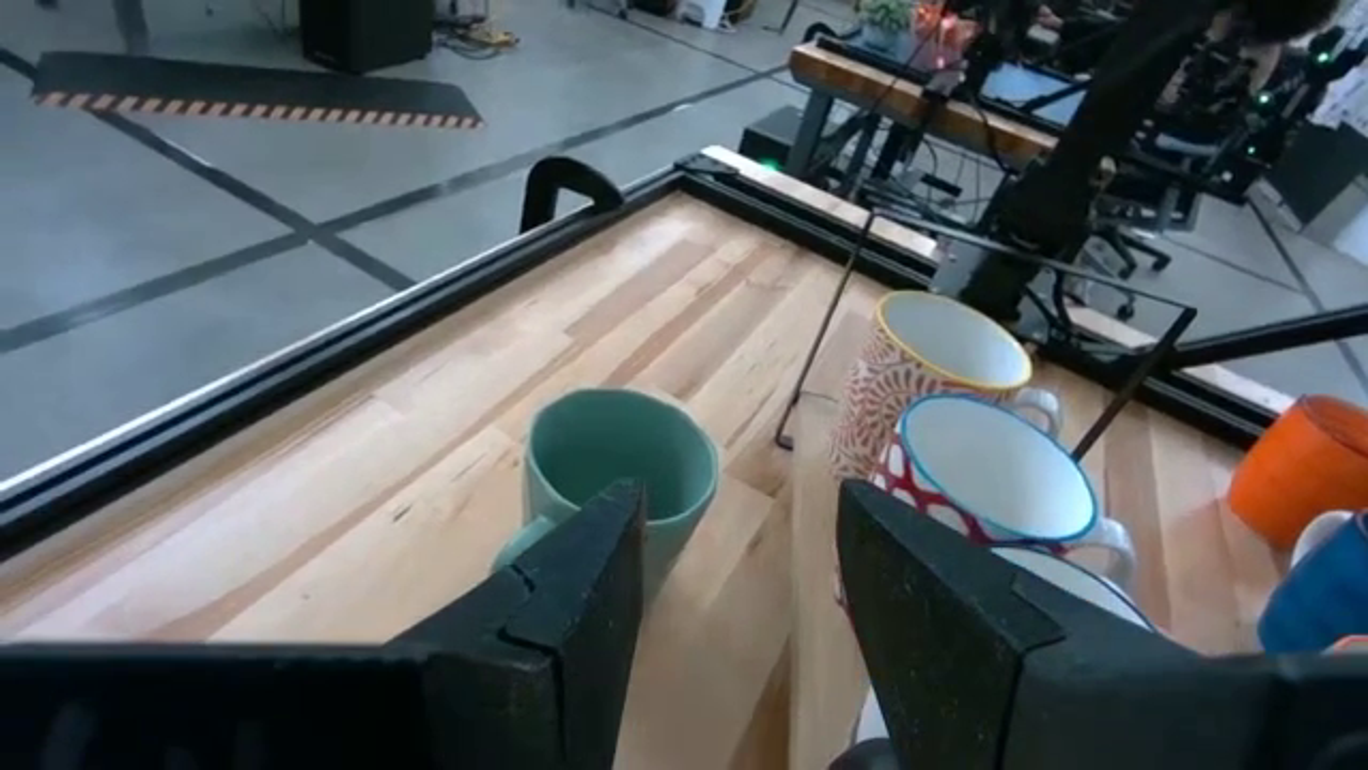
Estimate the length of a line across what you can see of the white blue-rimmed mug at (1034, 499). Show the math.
Real span ≈ 10.9 cm
Edges: (899, 424), (1134, 555)
Span in pixels = √((1134 − 899)² + (555 − 424)²) = 269 px
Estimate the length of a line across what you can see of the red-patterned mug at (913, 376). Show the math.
Real span ≈ 9.8 cm
Edges: (843, 393), (1024, 351)
Span in pixels = √((1024 − 843)² + (393 − 351)²) = 186 px
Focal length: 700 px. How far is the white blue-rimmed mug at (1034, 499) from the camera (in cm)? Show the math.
Depth = focal length × real span ÷ span in pixels = 700 × 10.9 ÷ 269 = 28.4 cm
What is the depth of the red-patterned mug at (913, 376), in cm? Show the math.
Depth = focal length × real span ÷ span in pixels = 700 × 9.8 ÷ 186 = 36.9 cm
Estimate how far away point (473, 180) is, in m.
2.665
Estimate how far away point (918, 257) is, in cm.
78.0
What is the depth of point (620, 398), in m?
0.349
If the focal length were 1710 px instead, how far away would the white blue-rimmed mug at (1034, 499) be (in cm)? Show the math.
Depth = focal length × real span ÷ span in pixels = 1710 × 10.9 ÷ 269 = 69.3 cm
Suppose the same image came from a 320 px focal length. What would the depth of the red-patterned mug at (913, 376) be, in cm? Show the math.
Depth = focal length × real span ÷ span in pixels = 320 × 9.8 ÷ 186 = 16.9 cm
